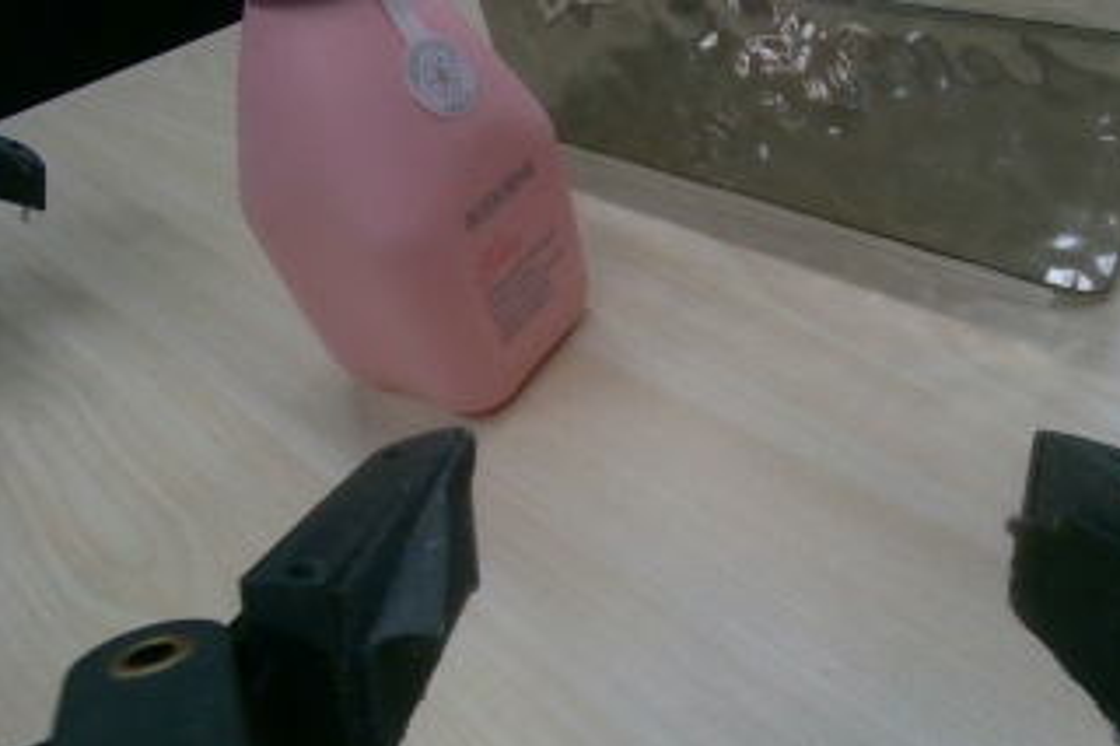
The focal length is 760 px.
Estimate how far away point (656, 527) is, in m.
0.194
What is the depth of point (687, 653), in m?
0.171
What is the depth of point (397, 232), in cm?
17.6
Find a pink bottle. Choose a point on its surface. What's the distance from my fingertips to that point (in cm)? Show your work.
Where the fingertips would meet: pixel (734, 464), depth ~ 11.2 cm
Pink bottle: pixel (400, 155), depth ~ 17.0 cm
Ahead = object depth - fingertip depth = 17.0 - 11.2 = 5.8 cm
Right of the fingertips ~ -7.0 cm
Down from the fingertips ~ -6.6 cm
Straight-line distance = sqrt(ahead**2 + right**2 + down**2) = sqrt(5.8**2 + (-7.0)**2 + (-6.6)**2) = 11.2 cm
